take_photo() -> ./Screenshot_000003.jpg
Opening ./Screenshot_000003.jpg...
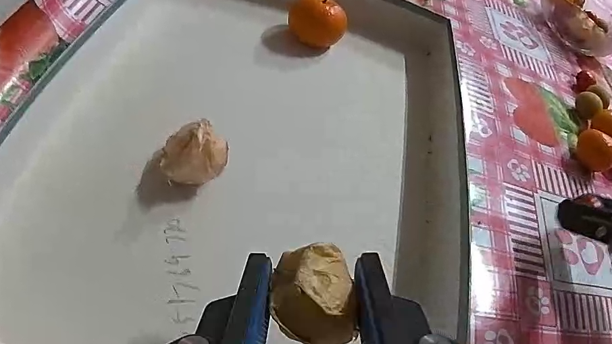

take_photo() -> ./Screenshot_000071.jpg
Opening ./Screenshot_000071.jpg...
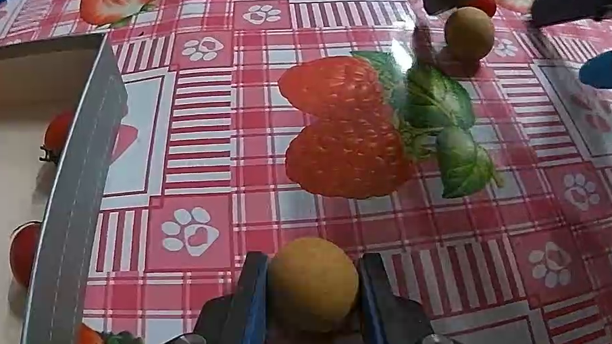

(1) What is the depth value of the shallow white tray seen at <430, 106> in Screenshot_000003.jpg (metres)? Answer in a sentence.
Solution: The camera is 0.259 meters from the shallow white tray seen at <430, 106> in Screenshot_000003.jpg.
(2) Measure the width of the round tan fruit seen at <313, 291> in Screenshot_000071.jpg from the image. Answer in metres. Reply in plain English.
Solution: The round tan fruit seen at <313, 291> in Screenshot_000071.jpg: about 0.023 meters.
